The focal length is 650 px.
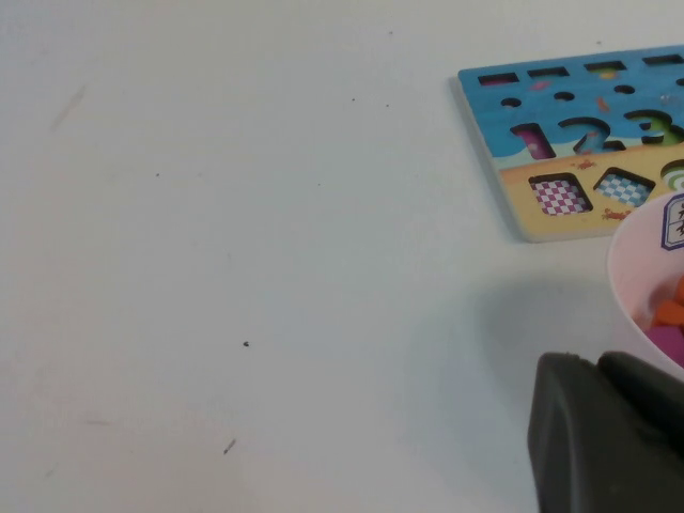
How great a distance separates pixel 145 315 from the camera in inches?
12.24

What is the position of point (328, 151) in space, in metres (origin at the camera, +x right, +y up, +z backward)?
(-0.009, 0.070, -0.407)

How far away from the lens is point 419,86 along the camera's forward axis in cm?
46.1

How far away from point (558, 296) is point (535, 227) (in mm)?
47

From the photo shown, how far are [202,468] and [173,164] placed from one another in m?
0.223

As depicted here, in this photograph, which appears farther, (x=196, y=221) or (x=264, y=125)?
(x=264, y=125)

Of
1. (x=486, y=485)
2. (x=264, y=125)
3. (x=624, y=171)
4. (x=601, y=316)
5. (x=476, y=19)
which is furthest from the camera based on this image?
(x=476, y=19)

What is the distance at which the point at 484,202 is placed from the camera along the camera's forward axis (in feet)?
1.160

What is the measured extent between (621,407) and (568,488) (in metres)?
0.016

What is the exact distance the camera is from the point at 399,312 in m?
0.297

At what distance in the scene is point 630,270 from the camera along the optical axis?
0.263m

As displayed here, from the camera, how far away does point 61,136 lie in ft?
1.472

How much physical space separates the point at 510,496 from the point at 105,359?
18.0 cm

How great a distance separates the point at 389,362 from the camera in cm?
27.6

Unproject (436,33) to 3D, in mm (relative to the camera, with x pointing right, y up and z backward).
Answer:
(75, 185, -527)

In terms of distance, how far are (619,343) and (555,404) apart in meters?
0.134

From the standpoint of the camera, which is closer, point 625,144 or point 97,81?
point 625,144

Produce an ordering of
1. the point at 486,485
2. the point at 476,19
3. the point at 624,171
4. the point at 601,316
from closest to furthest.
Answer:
the point at 486,485 → the point at 601,316 → the point at 624,171 → the point at 476,19

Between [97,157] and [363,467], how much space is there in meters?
0.286

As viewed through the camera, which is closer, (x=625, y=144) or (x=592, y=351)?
(x=592, y=351)

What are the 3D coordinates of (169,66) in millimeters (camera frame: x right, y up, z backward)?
(-139, 156, -522)

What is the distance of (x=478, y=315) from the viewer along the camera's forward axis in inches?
11.50

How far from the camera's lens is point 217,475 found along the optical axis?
0.243m
